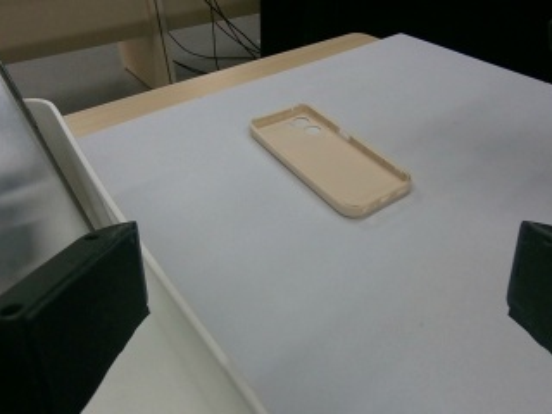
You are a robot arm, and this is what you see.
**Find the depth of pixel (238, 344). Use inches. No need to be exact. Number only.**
9

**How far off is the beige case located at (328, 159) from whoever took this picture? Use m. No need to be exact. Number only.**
0.36

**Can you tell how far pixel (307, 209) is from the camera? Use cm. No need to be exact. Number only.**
31

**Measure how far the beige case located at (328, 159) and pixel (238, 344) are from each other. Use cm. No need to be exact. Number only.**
20

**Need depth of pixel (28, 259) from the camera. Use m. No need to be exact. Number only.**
0.25

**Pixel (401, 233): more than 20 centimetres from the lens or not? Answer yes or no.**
yes

